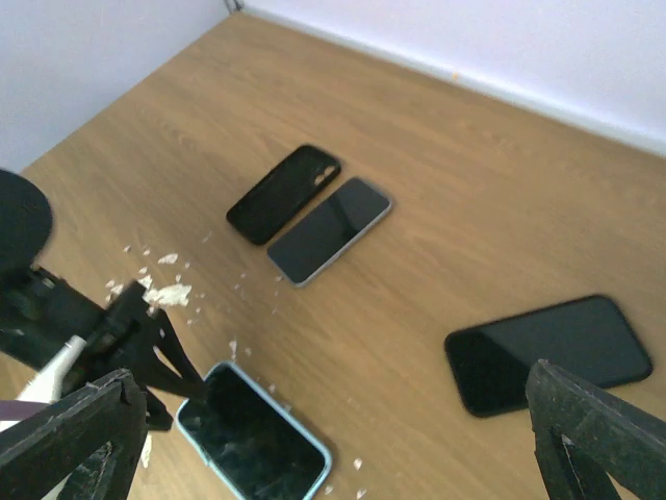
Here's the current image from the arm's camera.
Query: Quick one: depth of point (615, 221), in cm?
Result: 39.4 centimeters
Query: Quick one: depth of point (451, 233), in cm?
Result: 43.2 centimeters
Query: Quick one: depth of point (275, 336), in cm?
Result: 41.9 centimeters
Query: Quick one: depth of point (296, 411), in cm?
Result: 37.4 centimeters
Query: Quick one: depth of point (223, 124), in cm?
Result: 63.5 centimeters
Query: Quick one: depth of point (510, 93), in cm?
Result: 52.4 centimeters
